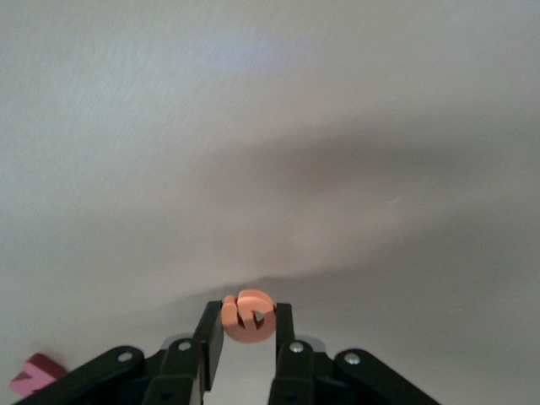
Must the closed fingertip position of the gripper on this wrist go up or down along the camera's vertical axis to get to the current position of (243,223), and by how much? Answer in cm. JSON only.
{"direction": "up", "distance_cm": 5.0}

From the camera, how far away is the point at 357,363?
0.11 meters

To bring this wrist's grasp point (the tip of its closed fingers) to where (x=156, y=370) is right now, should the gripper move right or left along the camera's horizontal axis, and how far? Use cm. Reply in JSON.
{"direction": "left", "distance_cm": 2.9}

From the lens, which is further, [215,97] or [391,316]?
[391,316]

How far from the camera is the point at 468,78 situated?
14.8 cm

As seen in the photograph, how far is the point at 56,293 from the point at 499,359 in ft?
0.84

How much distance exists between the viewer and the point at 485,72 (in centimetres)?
14.7

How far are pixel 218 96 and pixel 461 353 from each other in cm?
19.3

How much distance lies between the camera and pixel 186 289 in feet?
0.59

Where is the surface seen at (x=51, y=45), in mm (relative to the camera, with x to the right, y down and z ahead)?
(-103, -74, 151)

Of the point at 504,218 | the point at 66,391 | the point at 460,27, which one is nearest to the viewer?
the point at 66,391

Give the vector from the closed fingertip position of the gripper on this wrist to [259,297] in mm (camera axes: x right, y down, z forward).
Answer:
(5, -16, -12)

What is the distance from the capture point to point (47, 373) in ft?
0.62

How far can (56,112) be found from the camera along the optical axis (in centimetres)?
15.8

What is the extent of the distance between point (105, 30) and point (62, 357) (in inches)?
7.25

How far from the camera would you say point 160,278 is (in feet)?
0.59

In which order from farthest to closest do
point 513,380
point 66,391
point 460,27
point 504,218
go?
point 513,380, point 504,218, point 460,27, point 66,391

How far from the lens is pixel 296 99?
0.501 feet

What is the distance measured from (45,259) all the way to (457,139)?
22.3 cm

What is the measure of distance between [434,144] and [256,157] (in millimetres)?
86

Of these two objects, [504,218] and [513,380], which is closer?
[504,218]

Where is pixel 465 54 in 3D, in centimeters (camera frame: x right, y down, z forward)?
(8.7, -6.7, 14.5)

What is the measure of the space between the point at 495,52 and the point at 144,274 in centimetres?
20.3

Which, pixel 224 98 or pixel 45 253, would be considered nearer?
pixel 224 98

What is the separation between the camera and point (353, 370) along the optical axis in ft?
0.34

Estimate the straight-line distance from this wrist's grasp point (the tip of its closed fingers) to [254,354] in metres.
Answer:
0.04

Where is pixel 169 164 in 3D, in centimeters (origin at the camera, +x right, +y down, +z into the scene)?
(-5.1, -2.0, 16.3)
